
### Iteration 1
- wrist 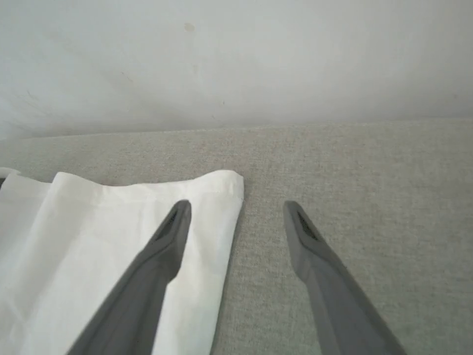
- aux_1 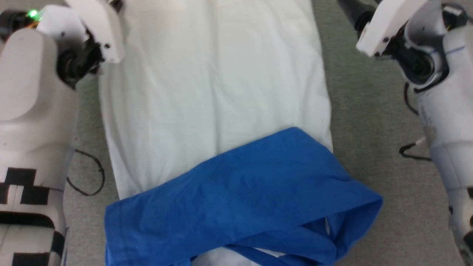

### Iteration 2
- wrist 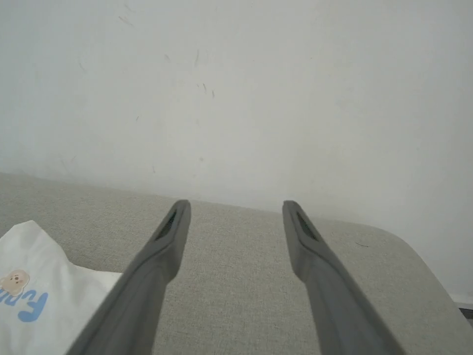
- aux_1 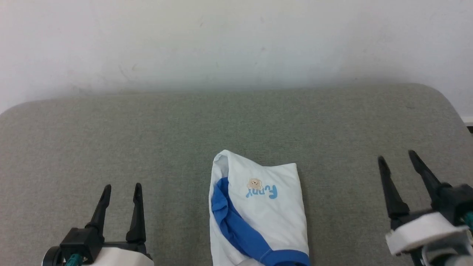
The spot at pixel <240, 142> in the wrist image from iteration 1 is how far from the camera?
227 millimetres
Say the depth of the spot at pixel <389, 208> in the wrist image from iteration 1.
156 millimetres
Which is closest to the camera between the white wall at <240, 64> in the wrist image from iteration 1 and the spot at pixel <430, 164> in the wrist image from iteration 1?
The spot at pixel <430, 164> in the wrist image from iteration 1
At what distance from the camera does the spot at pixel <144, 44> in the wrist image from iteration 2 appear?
488 millimetres
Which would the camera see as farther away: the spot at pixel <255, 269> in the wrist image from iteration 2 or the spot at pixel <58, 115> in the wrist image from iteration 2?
The spot at pixel <58, 115> in the wrist image from iteration 2
